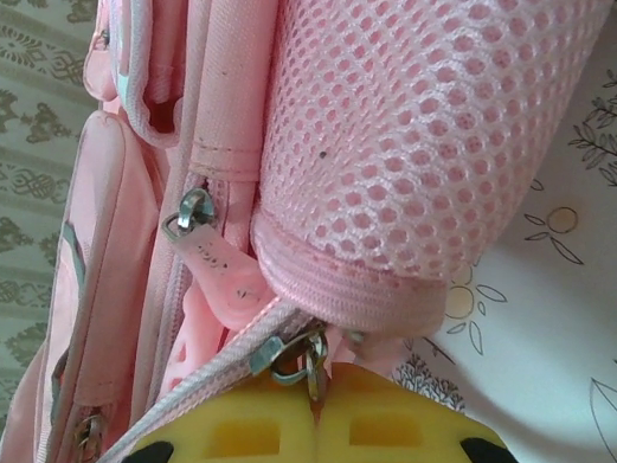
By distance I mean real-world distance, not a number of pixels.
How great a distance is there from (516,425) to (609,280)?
0.048 metres

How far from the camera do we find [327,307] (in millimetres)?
67

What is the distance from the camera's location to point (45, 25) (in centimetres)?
47.5

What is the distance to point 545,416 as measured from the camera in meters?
0.127

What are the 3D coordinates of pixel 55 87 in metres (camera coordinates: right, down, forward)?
(-0.280, -0.160, 0.501)

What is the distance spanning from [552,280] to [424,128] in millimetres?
94

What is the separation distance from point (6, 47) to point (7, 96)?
0.050m

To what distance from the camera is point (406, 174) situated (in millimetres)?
63

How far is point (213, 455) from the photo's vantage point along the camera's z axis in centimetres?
6.4

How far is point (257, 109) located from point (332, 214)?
0.028 m

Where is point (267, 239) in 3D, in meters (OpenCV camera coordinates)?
(-0.007, 0.001, 0.076)

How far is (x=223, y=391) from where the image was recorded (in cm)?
8.0

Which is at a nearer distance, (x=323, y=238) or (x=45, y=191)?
(x=323, y=238)

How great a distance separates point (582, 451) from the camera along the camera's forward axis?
0.118 metres

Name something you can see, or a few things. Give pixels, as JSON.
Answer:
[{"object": "mesh side pocket", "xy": [437, 96]}]

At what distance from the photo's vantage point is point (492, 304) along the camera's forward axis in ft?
0.478

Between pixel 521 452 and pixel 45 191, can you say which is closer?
pixel 521 452
